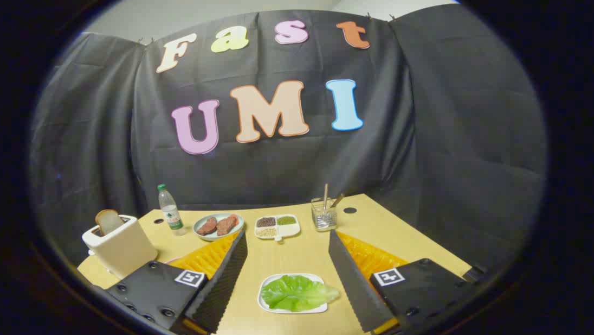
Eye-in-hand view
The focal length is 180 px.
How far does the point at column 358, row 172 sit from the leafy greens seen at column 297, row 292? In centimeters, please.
73.4 centimeters.
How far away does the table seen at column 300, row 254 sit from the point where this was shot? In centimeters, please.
47.2 centimeters.
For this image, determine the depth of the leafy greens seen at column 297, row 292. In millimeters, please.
290 millimeters.
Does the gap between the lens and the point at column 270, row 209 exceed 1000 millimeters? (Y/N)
N.
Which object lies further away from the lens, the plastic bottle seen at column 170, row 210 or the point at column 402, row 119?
The point at column 402, row 119.
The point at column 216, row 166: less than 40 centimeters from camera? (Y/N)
N.
